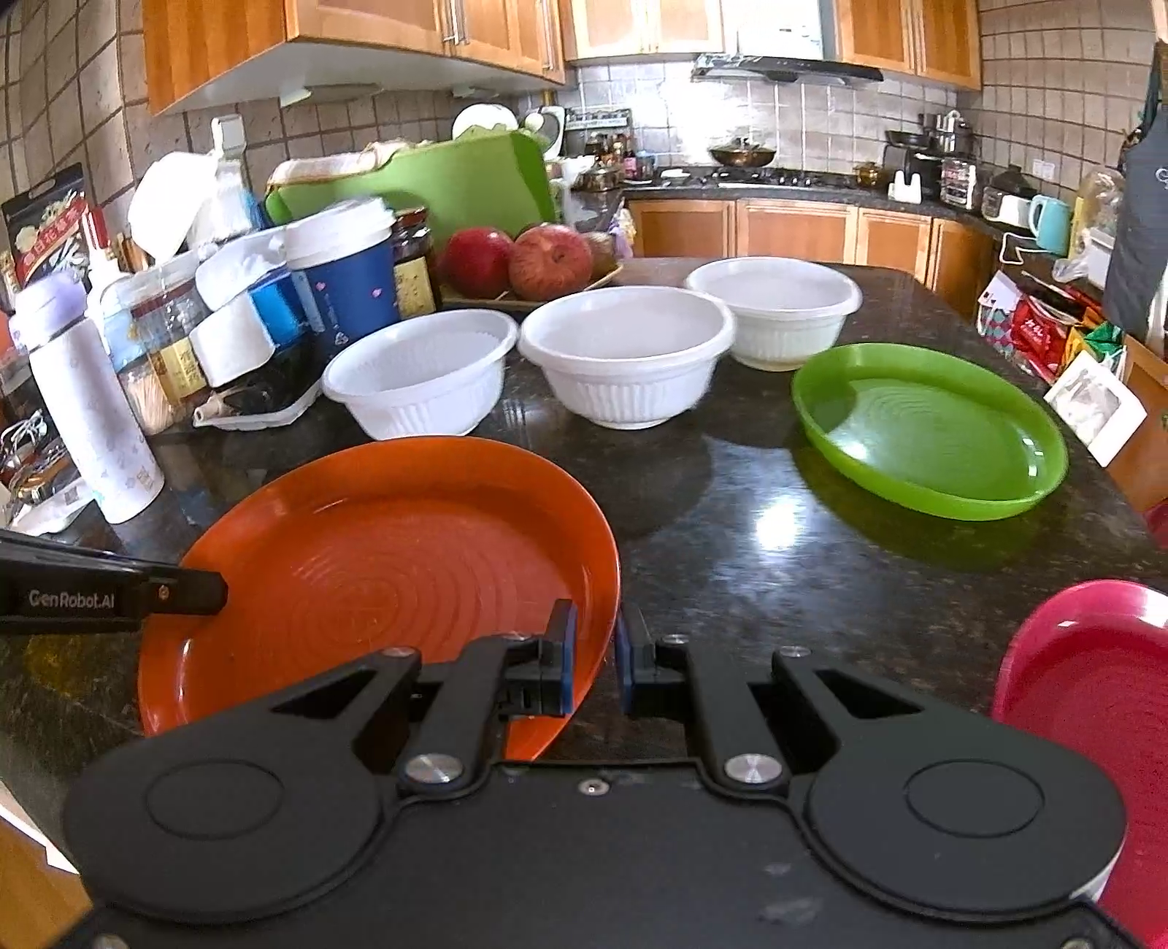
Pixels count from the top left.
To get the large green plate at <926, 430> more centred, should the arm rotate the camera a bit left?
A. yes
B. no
B. no
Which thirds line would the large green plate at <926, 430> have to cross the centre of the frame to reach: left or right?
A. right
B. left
B. left
